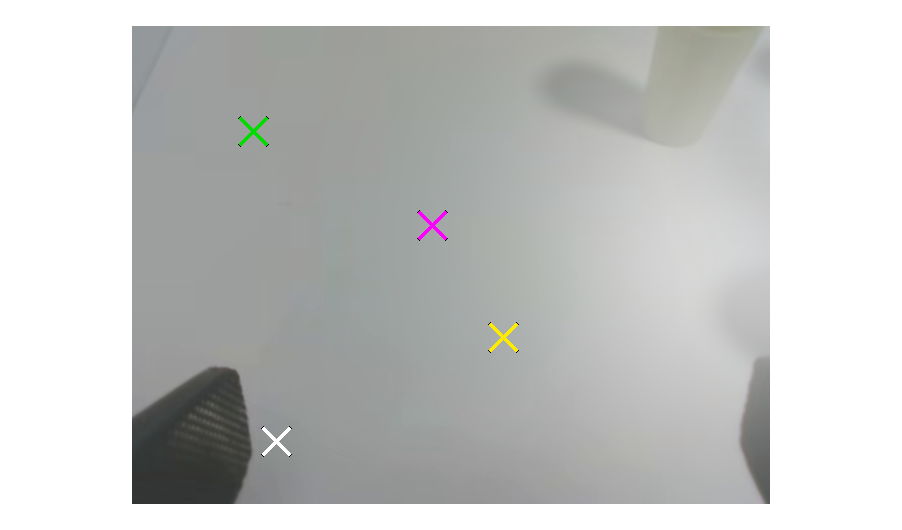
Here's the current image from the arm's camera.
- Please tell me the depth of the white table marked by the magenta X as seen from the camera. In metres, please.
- Maybe 0.418 meters.
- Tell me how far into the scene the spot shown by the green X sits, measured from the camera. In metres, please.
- Maybe 0.484 meters.
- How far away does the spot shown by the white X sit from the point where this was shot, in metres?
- The spot shown by the white X sits about 0.324 meters away.
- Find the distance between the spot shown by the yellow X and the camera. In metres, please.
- The depth is 0.361 meters.
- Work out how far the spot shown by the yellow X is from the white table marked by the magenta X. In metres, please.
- My estimate is 0.100 meters.
